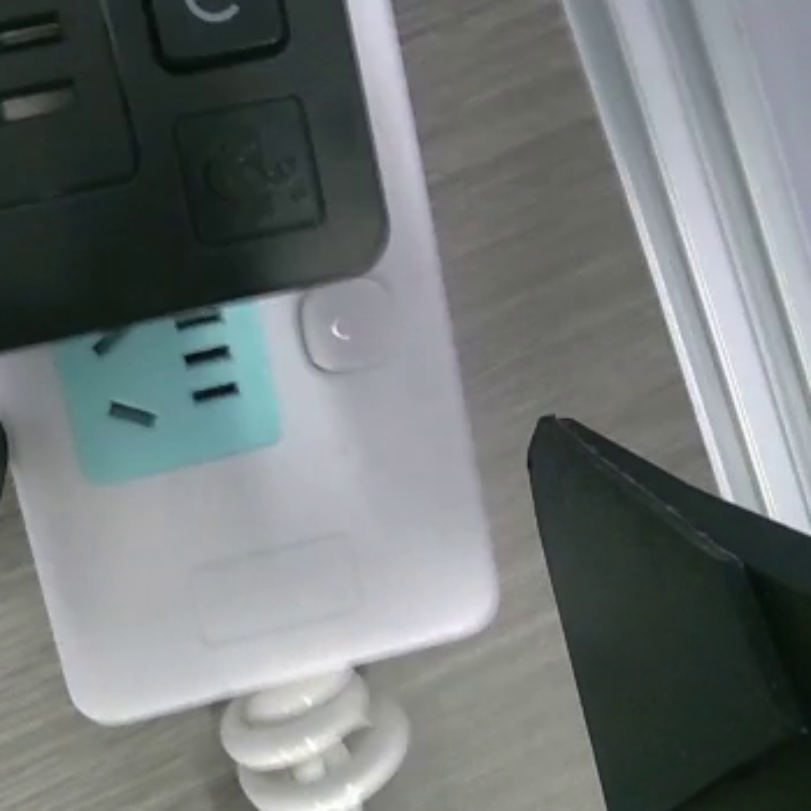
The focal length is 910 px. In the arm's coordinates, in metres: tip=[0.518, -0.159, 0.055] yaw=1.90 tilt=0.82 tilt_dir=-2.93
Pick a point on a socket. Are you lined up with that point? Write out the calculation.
Socket: at (175, 393)
Where the gripper would land if it went straight down: (261, 430)
Offset right in the image ≈ -0.014 m
Offset up in the image ≈ 0.007 m
Image right, in the arm's axes = (cos(yaw), sin(yaw)) = (cos(1.90), sin(1.90)) = (-0.323, 0.946)
Image up, in the arm's axes = (-sin(yaw), cos(yaw)) = (-0.946, -0.323)
Move = offset right × image right + offset up × image up = -0.014 × (-0.323, 0.946) + 0.007 × (-0.946, -0.323) = (-0.002, -0.016) m
Goal = tip + move = (0.518, -0.159) + (-0.002, -0.016) = (0.516, -0.175) m
Length of the move = √((-0.002)² + (-0.016)²) = 0.016 m
Lined up (within 0.02 m)? 0.016 < 0.02, so yes
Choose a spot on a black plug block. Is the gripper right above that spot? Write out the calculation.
Black plug block: at (31, 1)
Where the gripper would land if it went straight down: (261, 430)
Offset right in the image ≈ -0.031 m
Offset up in the image ≈ 0.059 m
Image right, in the arm's axes = (cos(yaw), sin(yaw)) = (cos(1.90), sin(1.90)) = (-0.323, 0.946)
Image up, in the arm's axes = (-sin(yaw), cos(yaw)) = (-0.946, -0.323)
Move = offset right × image right + offset up × image up = -0.031 × (-0.323, 0.946) + 0.059 × (-0.946, -0.323) = (-0.046, -0.048) m
Goal = tip + move = (0.518, -0.159) + (-0.046, -0.048) = (0.472, -0.207) m
Length of the move = √((-0.046)² + (-0.048)²) = 0.066 m
Lined up (within 0.02 m)? 0.066 ≥ 0.02, so no
